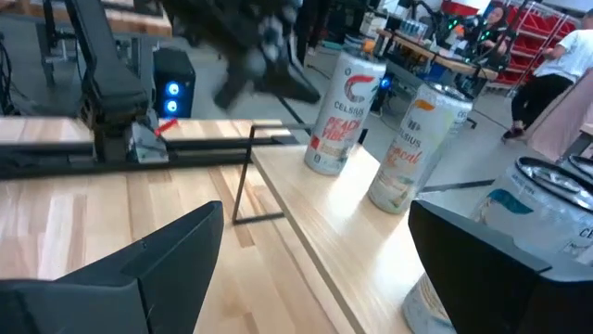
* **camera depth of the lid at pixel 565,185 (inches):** 6.8
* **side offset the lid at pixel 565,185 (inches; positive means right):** 5.8
